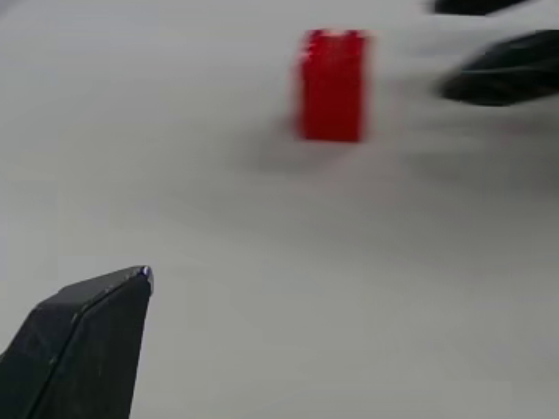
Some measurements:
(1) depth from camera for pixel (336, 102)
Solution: Around 0.27 metres
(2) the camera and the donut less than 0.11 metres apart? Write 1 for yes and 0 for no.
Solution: Not in frame
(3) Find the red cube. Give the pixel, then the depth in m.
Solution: (335, 82), 0.26 metres
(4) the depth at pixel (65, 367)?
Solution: Around 0.07 metres
